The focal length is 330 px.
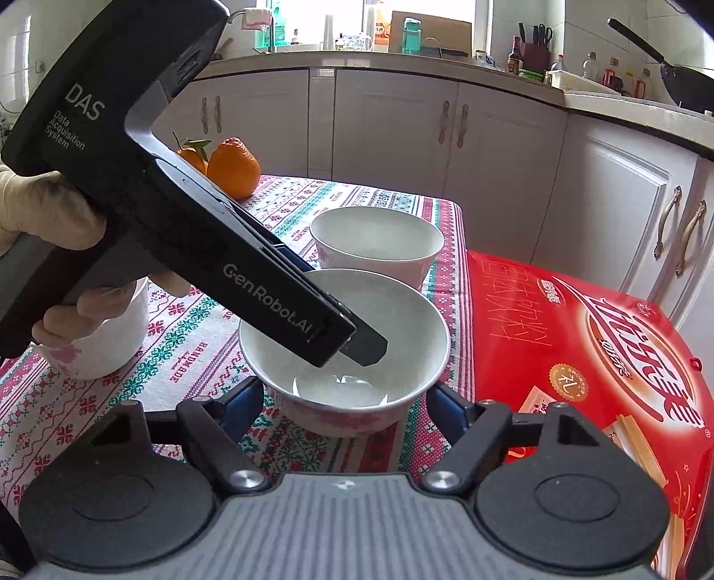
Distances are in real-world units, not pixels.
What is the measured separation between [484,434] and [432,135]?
1.04m

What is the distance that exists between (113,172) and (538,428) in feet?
0.48

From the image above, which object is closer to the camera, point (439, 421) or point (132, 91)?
point (132, 91)

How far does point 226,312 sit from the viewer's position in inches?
10.05

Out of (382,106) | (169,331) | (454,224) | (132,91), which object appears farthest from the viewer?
(382,106)

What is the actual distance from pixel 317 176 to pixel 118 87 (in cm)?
108.4

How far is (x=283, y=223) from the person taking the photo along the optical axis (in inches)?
15.58

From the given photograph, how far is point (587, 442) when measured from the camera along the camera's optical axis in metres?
0.07

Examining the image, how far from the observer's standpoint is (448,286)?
299 mm

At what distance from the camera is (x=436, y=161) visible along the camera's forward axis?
96.7 cm

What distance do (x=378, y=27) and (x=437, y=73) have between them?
1.990 feet

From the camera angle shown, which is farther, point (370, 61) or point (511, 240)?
point (511, 240)

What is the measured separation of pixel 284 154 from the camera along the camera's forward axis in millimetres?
1051

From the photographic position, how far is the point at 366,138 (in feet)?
3.18

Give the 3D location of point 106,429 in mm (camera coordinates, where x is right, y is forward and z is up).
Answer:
(-62, 65, -32)

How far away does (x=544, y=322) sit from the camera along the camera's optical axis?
278 mm

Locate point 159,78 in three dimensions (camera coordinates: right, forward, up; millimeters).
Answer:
(-59, 75, 73)

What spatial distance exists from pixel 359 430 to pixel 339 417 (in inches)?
0.76

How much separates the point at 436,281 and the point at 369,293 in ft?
0.43

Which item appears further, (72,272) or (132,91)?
(72,272)

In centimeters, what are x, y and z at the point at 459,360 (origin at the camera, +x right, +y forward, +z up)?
(8.0, 22.1, -3.8)

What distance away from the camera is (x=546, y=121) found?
78.3 cm

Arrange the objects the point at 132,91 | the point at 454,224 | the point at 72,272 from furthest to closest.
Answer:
the point at 454,224
the point at 72,272
the point at 132,91
